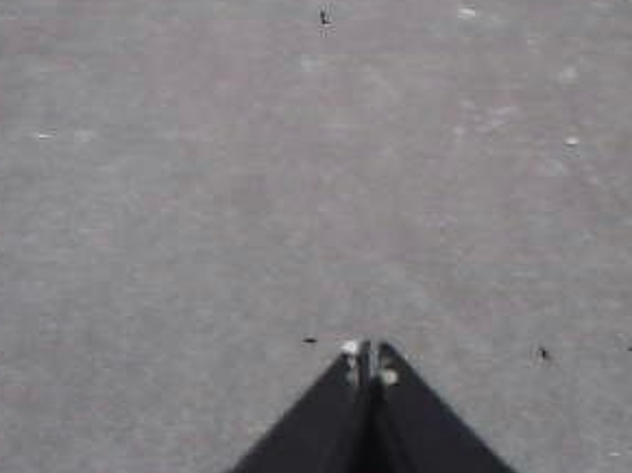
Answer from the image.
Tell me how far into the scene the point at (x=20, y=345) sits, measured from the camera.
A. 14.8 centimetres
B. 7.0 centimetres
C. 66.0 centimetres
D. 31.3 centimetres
D
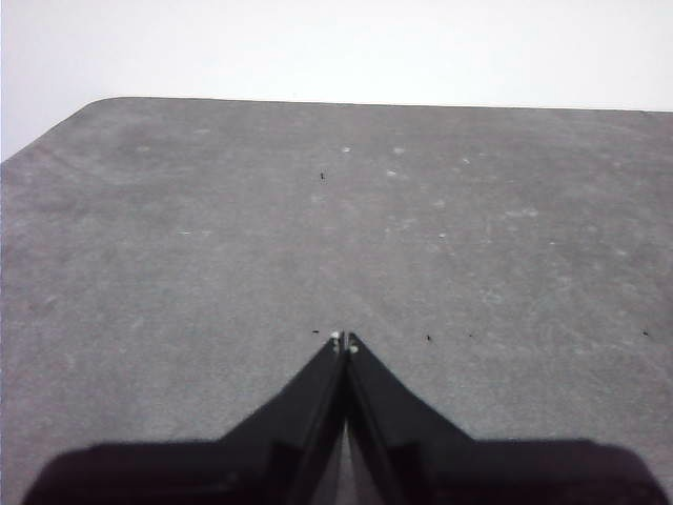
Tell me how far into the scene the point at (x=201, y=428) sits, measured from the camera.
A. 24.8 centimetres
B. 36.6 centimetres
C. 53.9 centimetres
A
